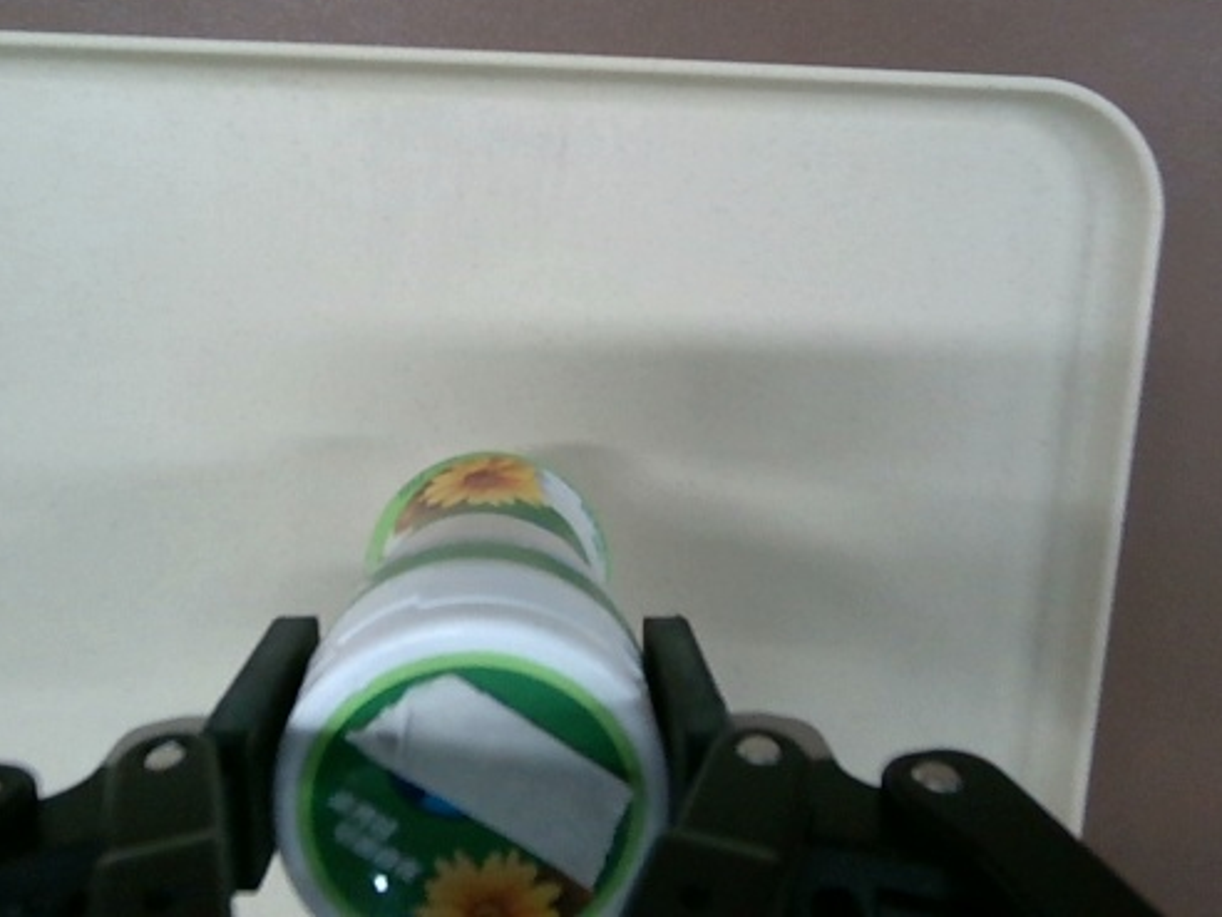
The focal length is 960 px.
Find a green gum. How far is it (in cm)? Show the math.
Pixel: (465, 744)
Opposite edges: (304, 684), (644, 684)
Apparent size = 644 - 304 = 340 px
True size: about 4.5 cm
Distance from the camera = focal length * true size / apparent size = 960 * 4.5 / 340 = 12.7 cm
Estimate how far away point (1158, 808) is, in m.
0.27
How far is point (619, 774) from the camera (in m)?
0.12
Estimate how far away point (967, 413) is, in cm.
25.1
